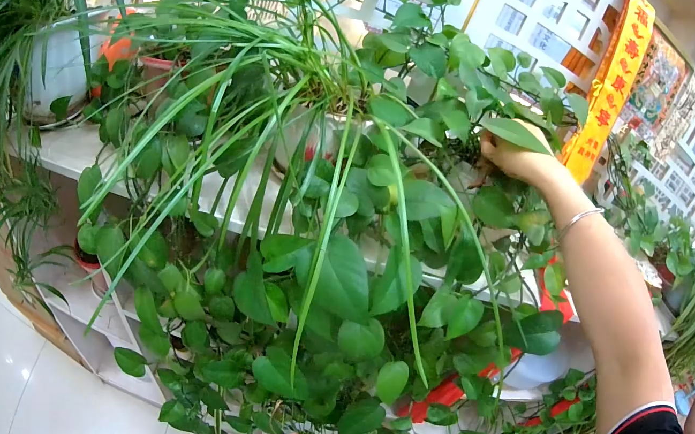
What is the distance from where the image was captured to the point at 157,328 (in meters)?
0.405

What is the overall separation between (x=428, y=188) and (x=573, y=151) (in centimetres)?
41.1

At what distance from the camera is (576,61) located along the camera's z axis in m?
0.541

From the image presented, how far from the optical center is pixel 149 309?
1.303 ft

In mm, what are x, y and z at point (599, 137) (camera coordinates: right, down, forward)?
(532, -182, 539)

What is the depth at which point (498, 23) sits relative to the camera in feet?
1.651

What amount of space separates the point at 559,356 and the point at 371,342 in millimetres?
592

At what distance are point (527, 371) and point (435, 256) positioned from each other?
1.716 ft

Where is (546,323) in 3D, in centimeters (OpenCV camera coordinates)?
(25.7, 13.7, 35.4)

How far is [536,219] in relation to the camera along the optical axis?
356 mm

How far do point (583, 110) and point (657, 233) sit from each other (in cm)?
35.0

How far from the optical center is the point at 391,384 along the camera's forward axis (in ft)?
1.334

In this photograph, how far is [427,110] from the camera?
43.8 cm

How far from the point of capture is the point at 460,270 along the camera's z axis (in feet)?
1.170

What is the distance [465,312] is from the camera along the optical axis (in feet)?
1.170

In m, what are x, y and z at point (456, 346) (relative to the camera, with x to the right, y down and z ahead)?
(0.154, 0.185, 0.427)

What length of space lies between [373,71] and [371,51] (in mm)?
69
